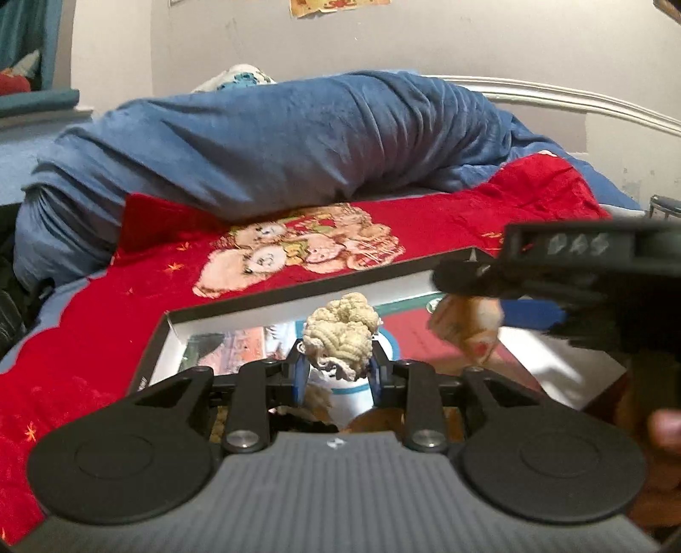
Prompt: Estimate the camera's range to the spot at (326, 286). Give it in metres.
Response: 0.296 metres

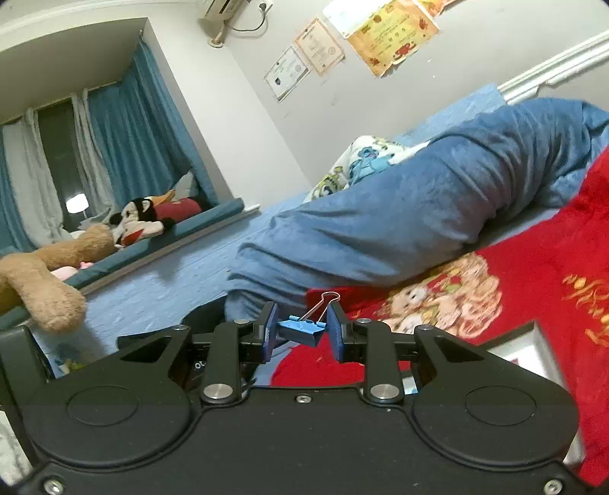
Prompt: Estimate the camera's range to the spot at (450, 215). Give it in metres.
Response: 0.582 metres

